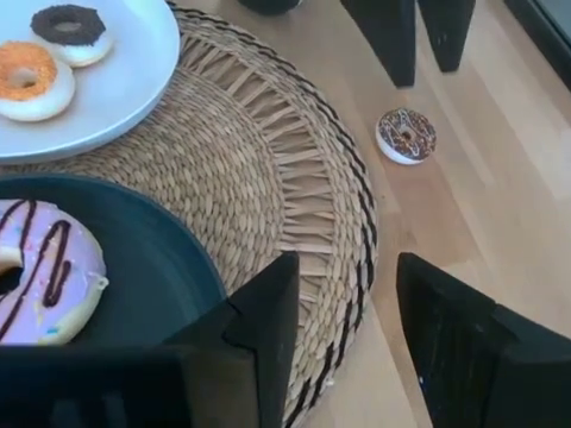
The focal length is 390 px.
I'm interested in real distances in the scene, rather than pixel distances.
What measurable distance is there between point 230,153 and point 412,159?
13.6 centimetres

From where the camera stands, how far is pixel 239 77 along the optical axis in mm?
310

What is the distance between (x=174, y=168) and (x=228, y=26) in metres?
0.15

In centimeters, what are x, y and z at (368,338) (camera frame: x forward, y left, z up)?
(23.5, -5.1, -7.6)

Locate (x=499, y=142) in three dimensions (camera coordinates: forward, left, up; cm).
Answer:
(32.5, -18.8, 6.3)

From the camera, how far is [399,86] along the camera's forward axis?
247 millimetres

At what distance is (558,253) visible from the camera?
281mm

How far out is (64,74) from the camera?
0.857ft

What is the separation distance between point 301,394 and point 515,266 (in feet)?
0.59

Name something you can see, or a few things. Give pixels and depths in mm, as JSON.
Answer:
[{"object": "mini donut", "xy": [406, 134], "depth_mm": 299}]

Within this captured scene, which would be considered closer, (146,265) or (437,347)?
(437,347)

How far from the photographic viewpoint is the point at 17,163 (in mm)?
235

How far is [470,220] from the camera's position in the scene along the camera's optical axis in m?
0.28

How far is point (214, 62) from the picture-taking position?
31.6 centimetres

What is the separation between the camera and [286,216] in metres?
0.26

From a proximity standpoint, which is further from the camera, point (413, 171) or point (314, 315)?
point (413, 171)

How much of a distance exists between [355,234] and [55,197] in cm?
17.9
